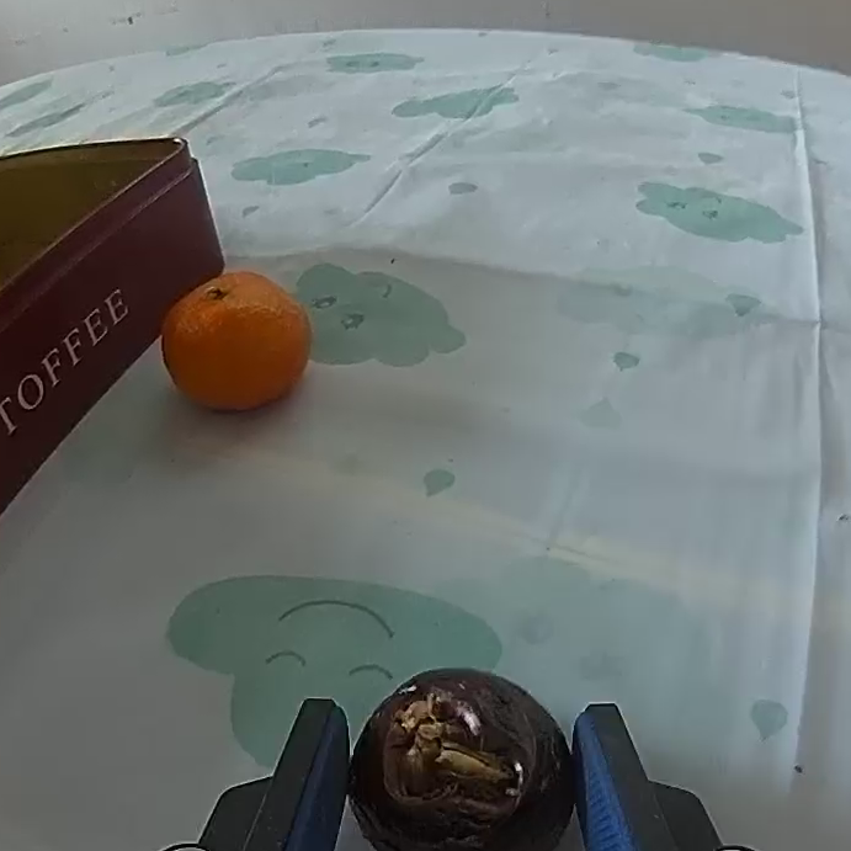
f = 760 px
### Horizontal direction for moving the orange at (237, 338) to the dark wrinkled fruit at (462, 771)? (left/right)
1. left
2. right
2.

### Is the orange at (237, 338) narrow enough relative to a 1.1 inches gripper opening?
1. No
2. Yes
1.

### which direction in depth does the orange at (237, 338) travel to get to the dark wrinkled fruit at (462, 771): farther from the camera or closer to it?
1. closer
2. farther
1.

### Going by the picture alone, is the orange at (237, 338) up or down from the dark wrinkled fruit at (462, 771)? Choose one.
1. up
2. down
1.

